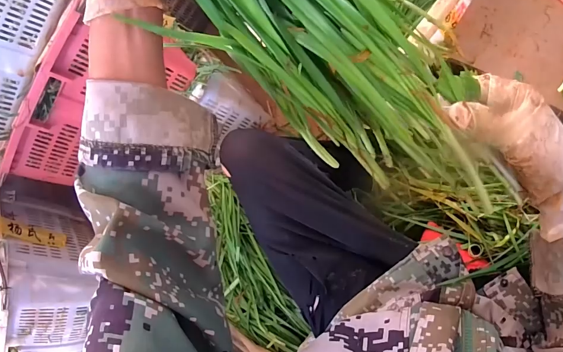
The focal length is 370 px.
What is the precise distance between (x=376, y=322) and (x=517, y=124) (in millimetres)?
208

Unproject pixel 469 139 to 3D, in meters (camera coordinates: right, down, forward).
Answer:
(0.139, -0.028, 0.245)

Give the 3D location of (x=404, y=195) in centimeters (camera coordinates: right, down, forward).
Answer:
(21.9, 3.5, 62.7)

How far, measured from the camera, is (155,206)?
273mm

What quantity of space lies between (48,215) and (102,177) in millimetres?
770

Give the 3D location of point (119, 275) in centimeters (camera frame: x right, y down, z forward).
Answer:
(-11.3, 6.7, 22.8)

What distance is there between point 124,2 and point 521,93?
301 mm

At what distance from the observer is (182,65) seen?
78.4 centimetres

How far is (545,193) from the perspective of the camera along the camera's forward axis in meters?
0.23

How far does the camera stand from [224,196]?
2.637 ft

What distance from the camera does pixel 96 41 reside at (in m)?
0.23

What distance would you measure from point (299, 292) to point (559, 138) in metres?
0.37

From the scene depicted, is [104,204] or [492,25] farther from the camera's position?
[492,25]

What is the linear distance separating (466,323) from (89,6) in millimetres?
397

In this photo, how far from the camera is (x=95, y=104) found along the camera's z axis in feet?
0.80

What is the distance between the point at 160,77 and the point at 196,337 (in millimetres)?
207

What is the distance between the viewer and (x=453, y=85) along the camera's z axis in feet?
0.81

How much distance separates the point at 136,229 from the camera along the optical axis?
25.5 cm

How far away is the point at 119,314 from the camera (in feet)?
0.69
